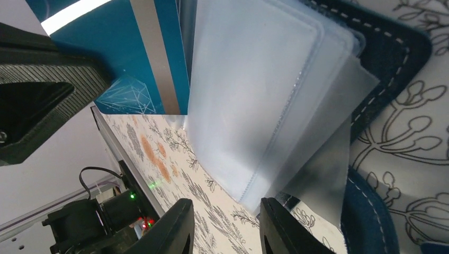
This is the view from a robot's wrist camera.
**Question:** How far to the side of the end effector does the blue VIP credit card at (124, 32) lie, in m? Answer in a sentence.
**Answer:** I need to move sideways to line up with the blue VIP credit card at (124, 32), and the move is 0.044 m to the left.

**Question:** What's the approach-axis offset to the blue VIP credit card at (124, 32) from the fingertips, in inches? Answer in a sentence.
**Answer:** The approach depth from the fingertips to the blue VIP credit card at (124, 32) is about 1.1 in.

